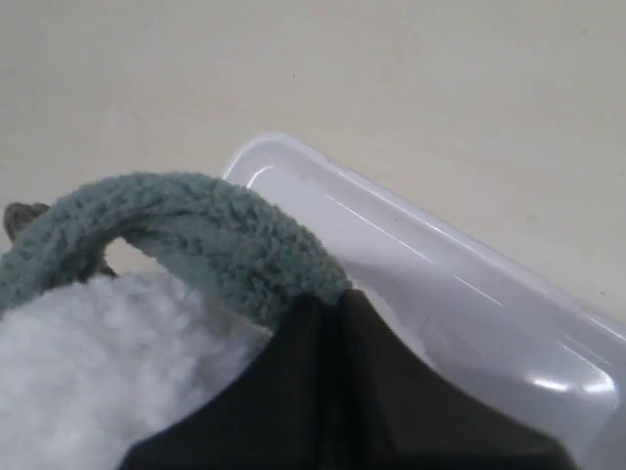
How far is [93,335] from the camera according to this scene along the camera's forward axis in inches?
4.20

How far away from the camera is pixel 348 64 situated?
0.304m

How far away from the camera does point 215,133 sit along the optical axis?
33.0 cm

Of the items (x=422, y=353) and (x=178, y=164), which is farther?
(x=178, y=164)

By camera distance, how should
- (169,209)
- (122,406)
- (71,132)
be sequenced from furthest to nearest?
(71,132)
(169,209)
(122,406)

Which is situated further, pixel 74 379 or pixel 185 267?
pixel 185 267

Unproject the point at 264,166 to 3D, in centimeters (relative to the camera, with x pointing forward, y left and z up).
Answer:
(30.8, 3.0, 3.1)

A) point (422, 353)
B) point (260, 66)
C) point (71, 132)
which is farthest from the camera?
point (71, 132)

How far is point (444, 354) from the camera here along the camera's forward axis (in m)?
0.243

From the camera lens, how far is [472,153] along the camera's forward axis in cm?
26.2

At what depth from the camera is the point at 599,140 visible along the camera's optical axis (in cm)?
24.0

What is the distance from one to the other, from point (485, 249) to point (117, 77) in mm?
301

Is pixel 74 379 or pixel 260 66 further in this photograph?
pixel 260 66

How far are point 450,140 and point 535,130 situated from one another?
0.139 ft

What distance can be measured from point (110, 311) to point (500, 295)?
18.9cm

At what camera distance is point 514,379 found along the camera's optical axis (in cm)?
22.9

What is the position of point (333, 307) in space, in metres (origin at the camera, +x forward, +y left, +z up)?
(0.117, -0.005, -0.022)

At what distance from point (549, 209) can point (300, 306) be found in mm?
182

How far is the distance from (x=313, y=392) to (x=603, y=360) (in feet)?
0.629

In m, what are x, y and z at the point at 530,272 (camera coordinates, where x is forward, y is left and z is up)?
(0.233, -0.105, -0.028)

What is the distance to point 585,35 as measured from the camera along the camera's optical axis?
10.03 inches

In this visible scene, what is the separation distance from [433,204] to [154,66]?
23.8 centimetres

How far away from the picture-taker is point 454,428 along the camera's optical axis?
2.33 inches
